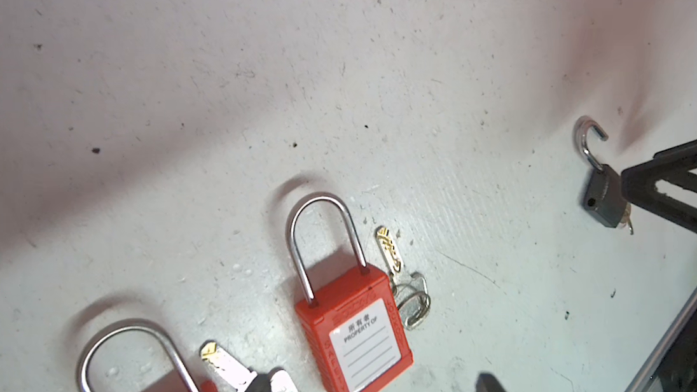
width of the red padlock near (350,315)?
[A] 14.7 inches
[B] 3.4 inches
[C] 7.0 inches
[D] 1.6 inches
[D] 1.6 inches
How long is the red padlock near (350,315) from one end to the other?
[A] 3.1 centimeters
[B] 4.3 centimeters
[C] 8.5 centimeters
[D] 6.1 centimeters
[C] 8.5 centimeters
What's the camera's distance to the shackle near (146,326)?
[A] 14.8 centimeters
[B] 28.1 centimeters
[A] 14.8 centimeters
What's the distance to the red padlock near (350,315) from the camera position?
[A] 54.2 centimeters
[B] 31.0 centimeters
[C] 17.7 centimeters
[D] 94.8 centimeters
[C] 17.7 centimeters
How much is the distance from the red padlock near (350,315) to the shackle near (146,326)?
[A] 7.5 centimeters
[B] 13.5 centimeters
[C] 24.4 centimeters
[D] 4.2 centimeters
[A] 7.5 centimeters
